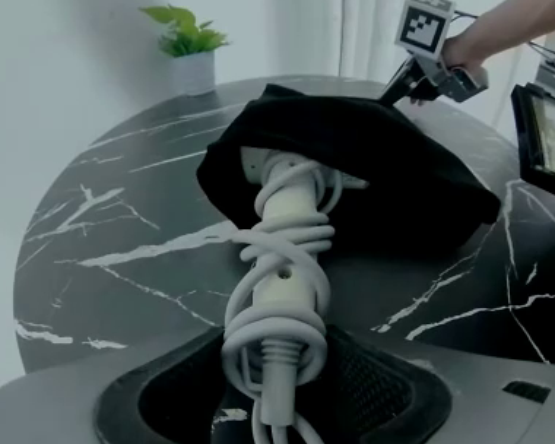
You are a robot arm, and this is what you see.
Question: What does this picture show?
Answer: It shows a cord-wrapped power strip partly under a black cloth on a round, marble-patterned table, seen from just behind a gripper.

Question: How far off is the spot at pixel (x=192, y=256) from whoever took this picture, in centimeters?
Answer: 15.3cm

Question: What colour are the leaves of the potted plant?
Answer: The leaves are green.

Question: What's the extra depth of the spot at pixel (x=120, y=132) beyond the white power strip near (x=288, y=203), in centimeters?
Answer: 25.6cm

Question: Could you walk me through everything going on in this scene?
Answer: A white power strip with its cord wrapped around it lies on a dark, marble-patterned table, partly covered by a black cloth. A potted plant stands near the far edge, and a hand at the upper right holds a device with a black-and-white square marker on it. In the foreground are the dark, padded-looking jaws of a gripper.

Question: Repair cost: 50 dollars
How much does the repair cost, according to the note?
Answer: 50 dollars

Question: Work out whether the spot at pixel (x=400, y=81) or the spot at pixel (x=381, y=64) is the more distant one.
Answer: The spot at pixel (x=381, y=64)

